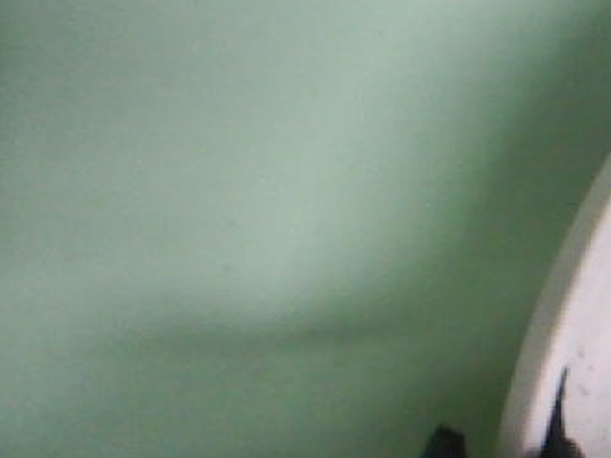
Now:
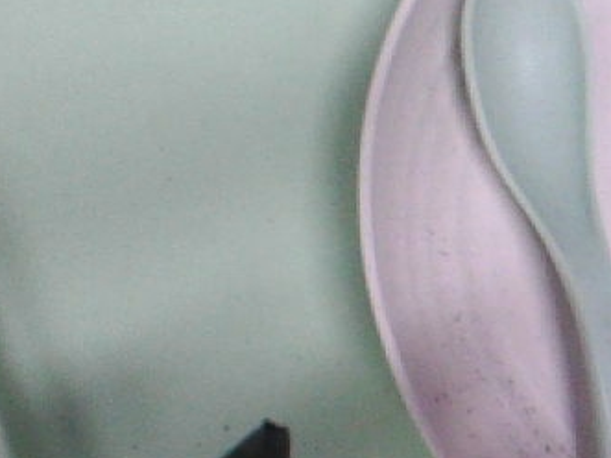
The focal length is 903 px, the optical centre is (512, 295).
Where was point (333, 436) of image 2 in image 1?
out of view
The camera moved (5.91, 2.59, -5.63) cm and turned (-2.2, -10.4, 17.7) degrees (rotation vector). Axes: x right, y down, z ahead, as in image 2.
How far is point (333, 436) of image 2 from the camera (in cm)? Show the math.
Same point in image 1: out of view, so can't triangulate
Depth ≈ 20.3 cm
